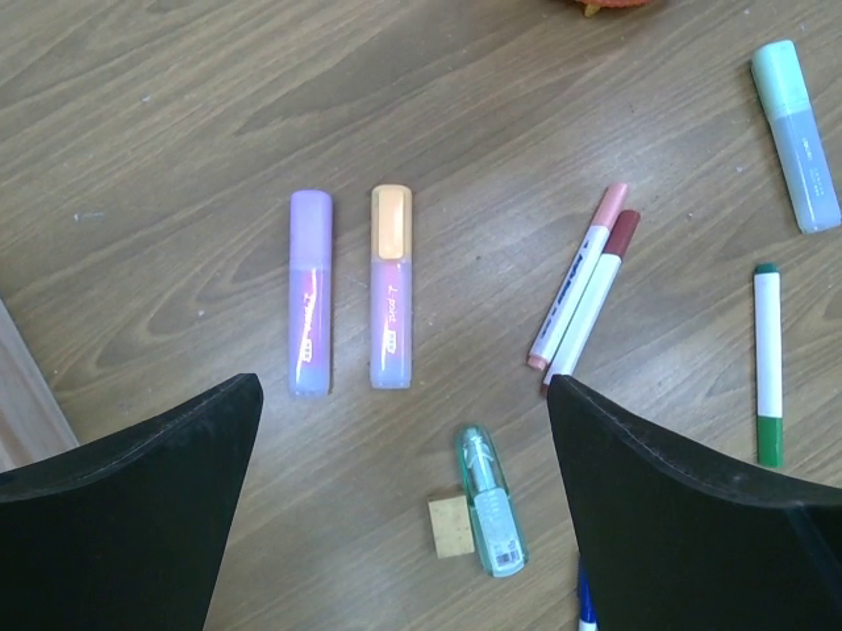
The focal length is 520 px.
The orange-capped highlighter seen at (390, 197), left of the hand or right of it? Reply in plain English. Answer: With respect to the fingers, the orange-capped highlighter seen at (390, 197) is located on the left.
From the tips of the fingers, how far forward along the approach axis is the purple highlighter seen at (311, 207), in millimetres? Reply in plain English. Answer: The approach-axis offset between the TCP and the purple highlighter seen at (311, 207) is 155 millimetres.
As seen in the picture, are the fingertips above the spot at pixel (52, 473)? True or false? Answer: True.
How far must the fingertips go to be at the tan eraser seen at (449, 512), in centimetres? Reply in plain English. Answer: Measured at the fingertips, my distance to the tan eraser seen at (449, 512) is 16.8 centimetres.
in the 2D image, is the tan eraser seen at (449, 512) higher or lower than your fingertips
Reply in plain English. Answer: In the 2D image, the tan eraser seen at (449, 512) appears lower than the fingertips.
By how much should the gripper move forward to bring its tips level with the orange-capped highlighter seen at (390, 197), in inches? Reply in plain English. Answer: Projected onto the approach axis, the distance from the fingertips to the orange-capped highlighter seen at (390, 197) comes to 6.4 inches.
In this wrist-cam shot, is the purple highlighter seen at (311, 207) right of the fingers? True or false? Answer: false
